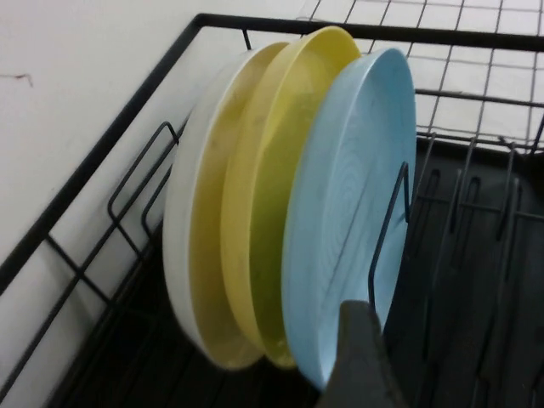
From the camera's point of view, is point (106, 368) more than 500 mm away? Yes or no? No
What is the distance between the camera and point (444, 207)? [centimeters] 38.9
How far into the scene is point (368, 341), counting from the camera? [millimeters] 92
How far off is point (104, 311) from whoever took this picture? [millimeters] 358
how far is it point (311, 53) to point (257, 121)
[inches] 3.0
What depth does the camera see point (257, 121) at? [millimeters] 225
